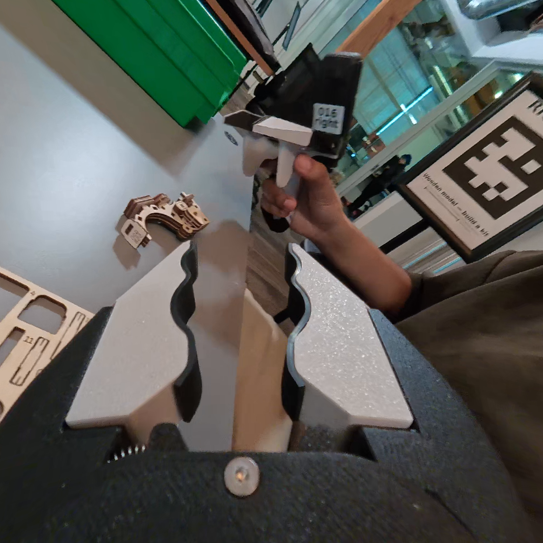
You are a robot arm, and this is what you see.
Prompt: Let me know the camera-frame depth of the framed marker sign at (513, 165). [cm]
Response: Estimated at 63.8 cm.

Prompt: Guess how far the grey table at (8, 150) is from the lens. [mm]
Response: 165 mm from the camera.

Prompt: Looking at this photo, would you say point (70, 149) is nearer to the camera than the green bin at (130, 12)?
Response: yes

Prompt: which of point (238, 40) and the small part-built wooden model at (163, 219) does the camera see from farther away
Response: Point (238, 40) is further away.

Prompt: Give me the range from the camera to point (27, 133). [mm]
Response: Roughly 184 mm.

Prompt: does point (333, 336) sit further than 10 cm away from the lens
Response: no

